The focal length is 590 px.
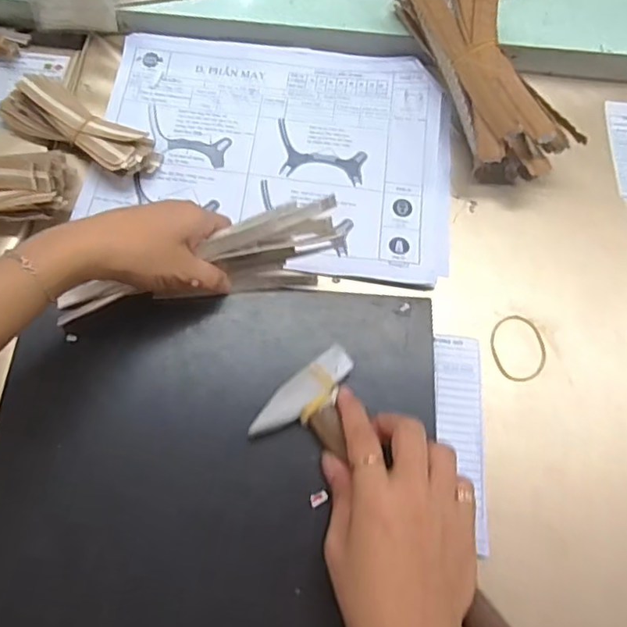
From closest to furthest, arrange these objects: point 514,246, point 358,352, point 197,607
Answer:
point 197,607, point 358,352, point 514,246

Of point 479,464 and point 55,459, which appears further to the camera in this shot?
point 479,464

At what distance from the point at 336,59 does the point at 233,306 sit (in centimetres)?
25.9

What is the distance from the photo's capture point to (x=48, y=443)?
0.400m

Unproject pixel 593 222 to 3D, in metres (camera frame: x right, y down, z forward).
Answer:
(0.229, -0.078, 0.506)

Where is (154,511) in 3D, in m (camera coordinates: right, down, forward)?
(-0.106, 0.128, 0.398)

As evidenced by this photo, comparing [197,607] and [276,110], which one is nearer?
[197,607]

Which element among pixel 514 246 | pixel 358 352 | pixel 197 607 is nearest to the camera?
pixel 197 607

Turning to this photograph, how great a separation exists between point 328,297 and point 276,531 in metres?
0.161

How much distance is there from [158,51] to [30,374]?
31.4cm

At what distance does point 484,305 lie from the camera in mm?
476

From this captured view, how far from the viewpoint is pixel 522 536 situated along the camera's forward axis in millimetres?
434

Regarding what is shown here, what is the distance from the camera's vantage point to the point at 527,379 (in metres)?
0.463

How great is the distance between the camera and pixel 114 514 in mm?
393

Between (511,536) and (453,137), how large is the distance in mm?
308

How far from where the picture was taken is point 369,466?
1.194ft

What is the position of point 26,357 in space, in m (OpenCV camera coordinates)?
(-0.206, 0.031, 0.412)

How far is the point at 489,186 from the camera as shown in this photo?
0.510 meters

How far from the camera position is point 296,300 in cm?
44.1

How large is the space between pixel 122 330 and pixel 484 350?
270 millimetres

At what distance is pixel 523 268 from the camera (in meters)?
0.491

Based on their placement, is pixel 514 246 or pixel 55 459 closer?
pixel 55 459
